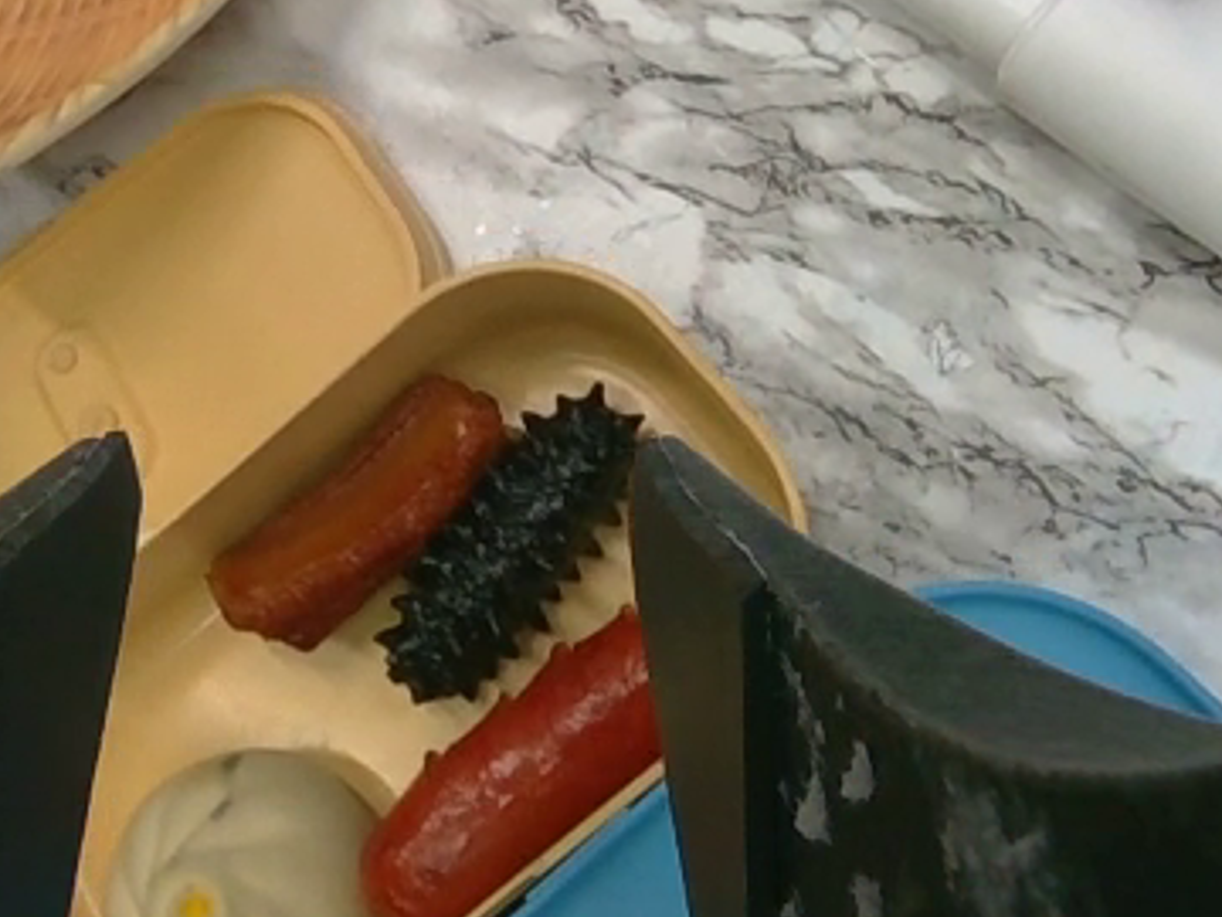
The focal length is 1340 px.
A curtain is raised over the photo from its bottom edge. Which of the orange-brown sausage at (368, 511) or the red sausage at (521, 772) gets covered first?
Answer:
the red sausage
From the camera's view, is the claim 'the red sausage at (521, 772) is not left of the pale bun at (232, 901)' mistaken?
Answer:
no
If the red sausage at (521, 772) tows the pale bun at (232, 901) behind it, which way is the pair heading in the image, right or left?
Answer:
right
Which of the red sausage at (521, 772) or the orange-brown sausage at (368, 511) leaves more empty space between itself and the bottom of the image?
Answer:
the orange-brown sausage
